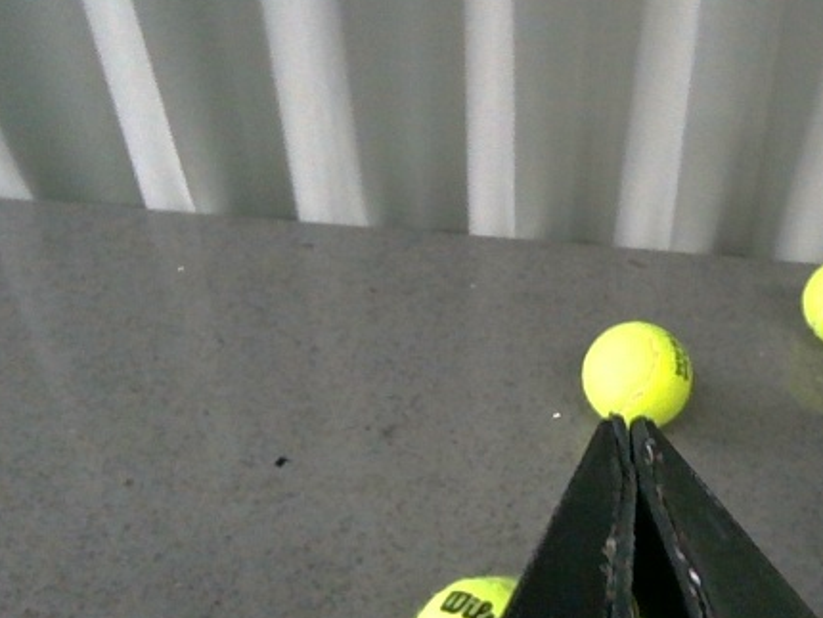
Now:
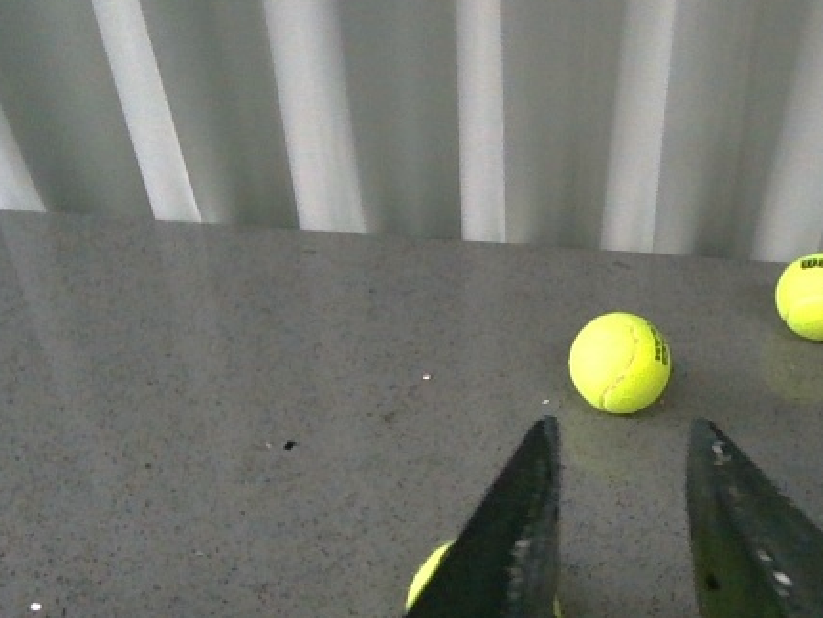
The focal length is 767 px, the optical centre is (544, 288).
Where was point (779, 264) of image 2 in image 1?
[806, 266]
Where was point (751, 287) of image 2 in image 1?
[775, 290]
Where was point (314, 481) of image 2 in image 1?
[307, 502]
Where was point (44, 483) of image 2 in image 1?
[17, 501]
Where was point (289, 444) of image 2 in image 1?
[281, 461]
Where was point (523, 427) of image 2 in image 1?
[535, 441]
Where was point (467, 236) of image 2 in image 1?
[475, 230]
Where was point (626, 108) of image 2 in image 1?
[645, 98]
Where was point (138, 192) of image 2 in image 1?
[130, 181]
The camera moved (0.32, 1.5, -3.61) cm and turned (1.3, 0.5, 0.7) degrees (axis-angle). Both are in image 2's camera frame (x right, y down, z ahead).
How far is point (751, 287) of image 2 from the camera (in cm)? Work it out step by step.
Same point in image 1: (775, 290)
Lens distortion: small
Corrected for the turn = (775, 290) rotated by (-1.3, -0.5, -0.7) degrees = (768, 305)
Shift in y = 305 - 287 = 18 px
Pixels from centre = 305 - 288 = 17 px
Depth = (focal length · move down - pixels from centre · move ahead) / shift = (767 · 1.5 - 17 · (-3.61)) / 18 = (1150.5 - (-61.37)) / 18 = 1211.87 / 18 = 67.3 cm
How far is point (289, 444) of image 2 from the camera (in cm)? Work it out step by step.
Same point in image 1: (281, 461)
Lens distortion: small
Corrected for the turn = (281, 461) rotated by (-1.3, -0.5, -0.7) degrees = (274, 483)
Shift in y = 483 - 444 = 39 px
Pixels from centre = 483 - 288 = 195 px
Depth = (focal length · move down - pixels from centre · move ahead) / shift = (767 · 1.5 - 195 · (-3.61)) / 39 = (1150.5 - (-703.95)) / 39 = 1854.45 / 39 = 47.6 cm
